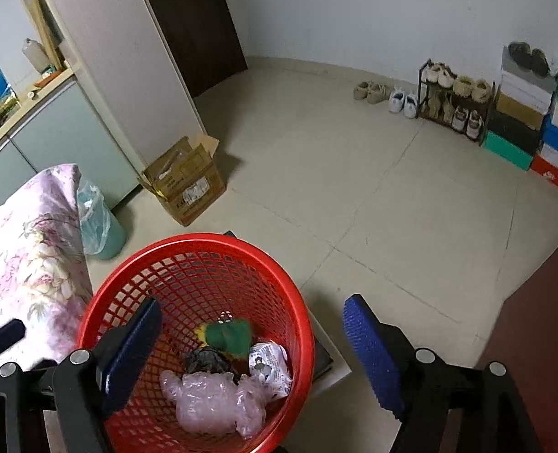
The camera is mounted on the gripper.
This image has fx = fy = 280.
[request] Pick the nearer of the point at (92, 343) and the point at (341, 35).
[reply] the point at (92, 343)
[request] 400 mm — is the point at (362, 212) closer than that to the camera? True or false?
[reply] false
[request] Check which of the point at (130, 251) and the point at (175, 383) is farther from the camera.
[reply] the point at (130, 251)
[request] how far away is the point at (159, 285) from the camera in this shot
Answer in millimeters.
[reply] approx. 259 mm
